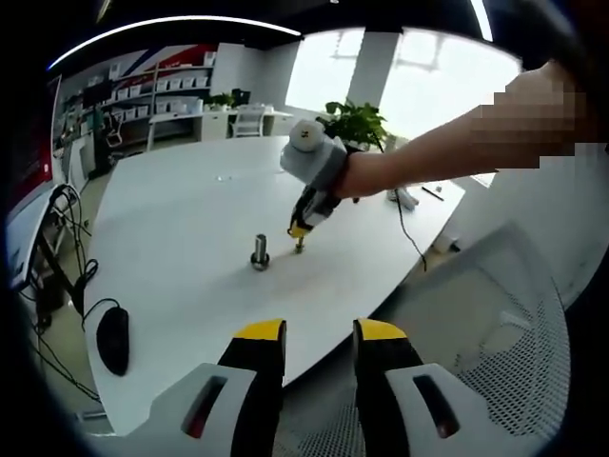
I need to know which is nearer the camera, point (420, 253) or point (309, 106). point (420, 253)
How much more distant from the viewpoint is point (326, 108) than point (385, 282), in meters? 0.58 metres
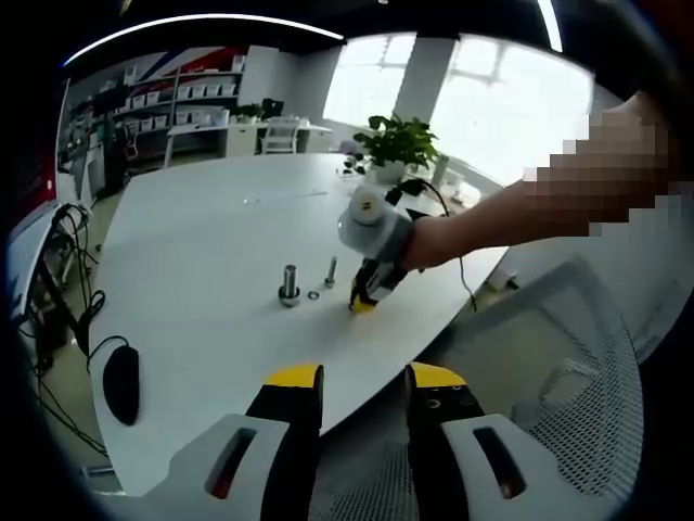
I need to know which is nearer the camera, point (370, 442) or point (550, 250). point (370, 442)
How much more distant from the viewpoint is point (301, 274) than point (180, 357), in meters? 0.20 metres
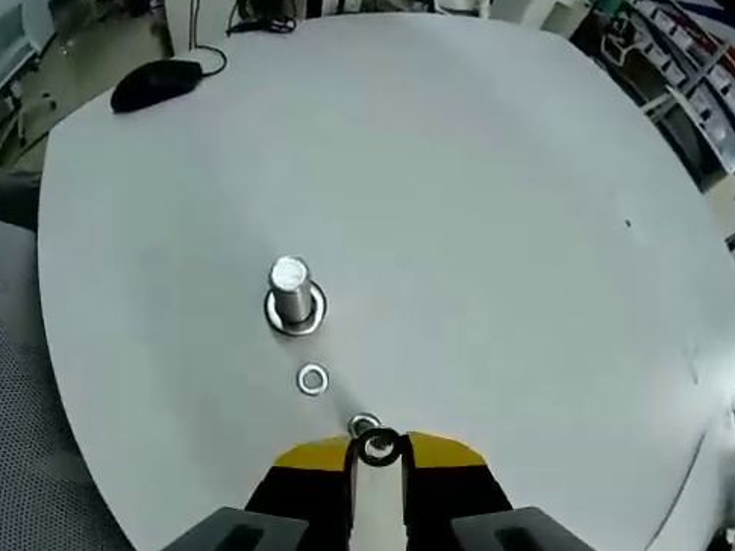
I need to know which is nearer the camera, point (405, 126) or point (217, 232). point (217, 232)
